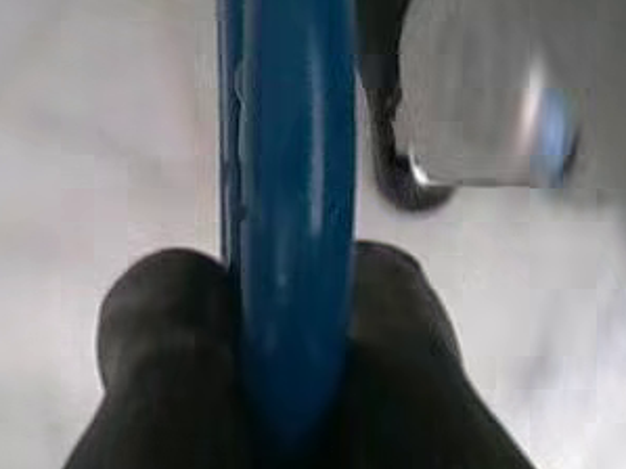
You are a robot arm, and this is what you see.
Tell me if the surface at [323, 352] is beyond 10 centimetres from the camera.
No
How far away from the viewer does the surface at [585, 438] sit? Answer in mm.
It's roughly 652 millimetres from the lens.
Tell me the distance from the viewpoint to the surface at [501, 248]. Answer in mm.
That's 618 millimetres.
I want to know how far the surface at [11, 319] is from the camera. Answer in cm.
Roughly 62.1 centimetres.
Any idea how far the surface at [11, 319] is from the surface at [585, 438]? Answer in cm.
They're about 44.0 centimetres apart.
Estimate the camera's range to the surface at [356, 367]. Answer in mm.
Roughly 72 millimetres.
